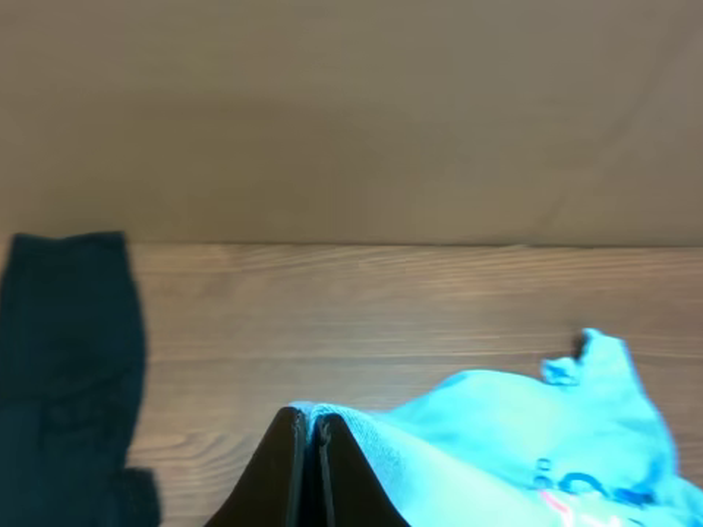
depth of the surface at (659, 189)
0.620 m
depth of the surface at (35, 406)
0.488 m
depth of the surface at (478, 264)
0.682 m
depth of the surface at (8, 236)
0.605 m
depth of the surface at (522, 53)
0.428 m
depth of the surface at (305, 502)
0.073 m
Measure the straight-line distance from the surface at (465, 286) to the surface at (659, 189).
0.264 m
How far is the surface at (465, 286) from where the picture was taken?
0.660 m
